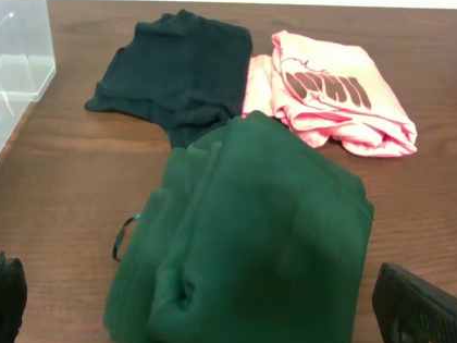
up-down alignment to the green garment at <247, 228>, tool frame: down by 3.7 cm
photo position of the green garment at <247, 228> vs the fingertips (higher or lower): higher
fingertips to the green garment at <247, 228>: 9.3 cm
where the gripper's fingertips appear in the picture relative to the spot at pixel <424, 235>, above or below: below
